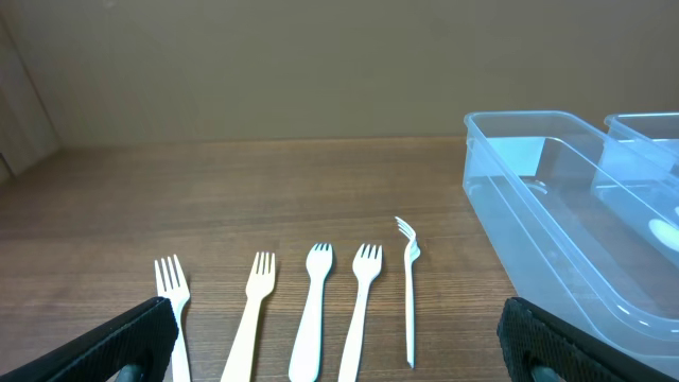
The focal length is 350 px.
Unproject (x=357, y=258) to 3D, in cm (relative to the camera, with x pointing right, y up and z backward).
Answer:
(1.7, -6.8, -35.2)

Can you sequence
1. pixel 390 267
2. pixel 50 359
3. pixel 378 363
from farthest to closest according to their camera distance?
pixel 390 267 → pixel 378 363 → pixel 50 359

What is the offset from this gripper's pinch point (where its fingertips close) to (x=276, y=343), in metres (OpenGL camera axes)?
(-0.051, -0.089, -0.183)

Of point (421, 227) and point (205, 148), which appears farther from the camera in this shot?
point (205, 148)

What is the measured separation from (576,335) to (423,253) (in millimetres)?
299

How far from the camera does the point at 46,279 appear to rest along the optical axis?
1.141ft

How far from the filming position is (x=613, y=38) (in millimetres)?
526

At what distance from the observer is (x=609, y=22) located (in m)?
0.51

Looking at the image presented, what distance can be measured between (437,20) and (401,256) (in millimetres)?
374

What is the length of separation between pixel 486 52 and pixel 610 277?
37.5cm

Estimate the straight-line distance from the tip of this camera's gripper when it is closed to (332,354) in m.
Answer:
0.20

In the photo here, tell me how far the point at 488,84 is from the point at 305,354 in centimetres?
51.2

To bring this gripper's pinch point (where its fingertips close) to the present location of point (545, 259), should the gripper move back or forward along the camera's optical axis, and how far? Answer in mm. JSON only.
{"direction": "forward", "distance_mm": 159}

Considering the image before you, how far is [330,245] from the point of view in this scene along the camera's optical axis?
1.220 ft

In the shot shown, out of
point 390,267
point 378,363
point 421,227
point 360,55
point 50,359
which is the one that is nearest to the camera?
point 50,359

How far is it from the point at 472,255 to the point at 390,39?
14.06 inches

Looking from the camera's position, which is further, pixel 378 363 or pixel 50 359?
pixel 378 363

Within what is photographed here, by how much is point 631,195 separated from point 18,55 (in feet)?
2.92

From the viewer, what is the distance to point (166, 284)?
334 mm

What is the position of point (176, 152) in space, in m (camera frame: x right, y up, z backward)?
(-0.287, 0.070, -0.602)

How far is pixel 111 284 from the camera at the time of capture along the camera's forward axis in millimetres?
339

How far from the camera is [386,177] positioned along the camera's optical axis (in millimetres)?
499

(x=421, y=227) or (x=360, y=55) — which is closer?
(x=421, y=227)

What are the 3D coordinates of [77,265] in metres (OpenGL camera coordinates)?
(-0.281, -0.079, -0.365)

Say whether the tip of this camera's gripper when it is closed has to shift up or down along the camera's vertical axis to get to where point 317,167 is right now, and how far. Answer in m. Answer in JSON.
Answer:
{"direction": "up", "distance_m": 0.072}

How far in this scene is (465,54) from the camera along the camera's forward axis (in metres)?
0.55

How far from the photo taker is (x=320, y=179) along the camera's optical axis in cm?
50.0
